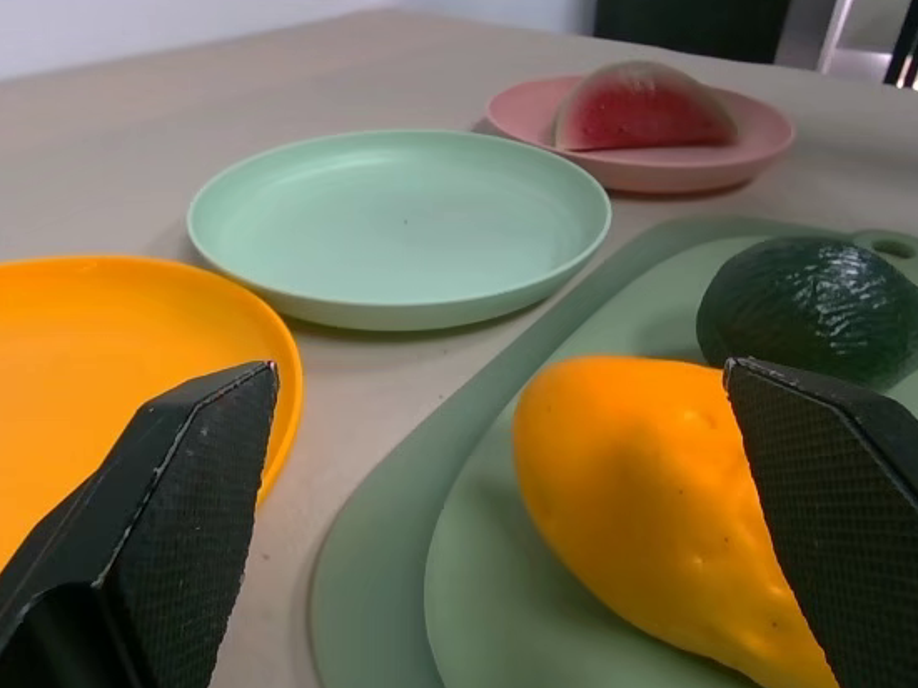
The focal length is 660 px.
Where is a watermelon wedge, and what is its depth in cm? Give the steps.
Pixel: (635, 104)
Edge pixels: (560, 108), (718, 101)
Size in the image = sqrt((718 - 560)^2 + (108 - 101)^2) = 158 px
Actual size: about 9.5 cm
Distance = focal length * actual size / size in the image = 660 * 9.5 / 158 = 39.7 cm
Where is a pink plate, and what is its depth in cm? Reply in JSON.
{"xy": [519, 112], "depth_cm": 43.8}
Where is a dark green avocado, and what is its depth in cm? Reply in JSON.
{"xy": [813, 304], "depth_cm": 18.0}
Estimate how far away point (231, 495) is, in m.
0.082
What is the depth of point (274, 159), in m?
0.353
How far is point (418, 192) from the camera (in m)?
0.354
